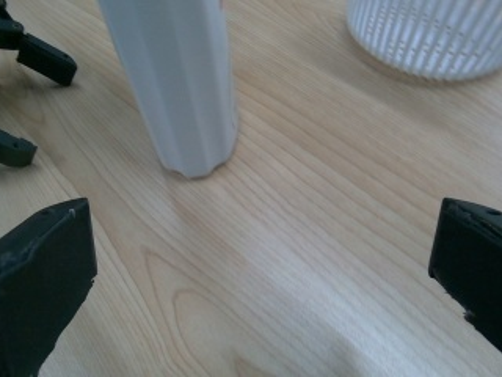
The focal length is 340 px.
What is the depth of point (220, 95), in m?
0.170
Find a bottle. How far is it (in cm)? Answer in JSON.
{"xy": [168, 33], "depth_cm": 13.7}
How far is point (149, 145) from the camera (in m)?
0.226
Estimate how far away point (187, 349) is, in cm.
15.3
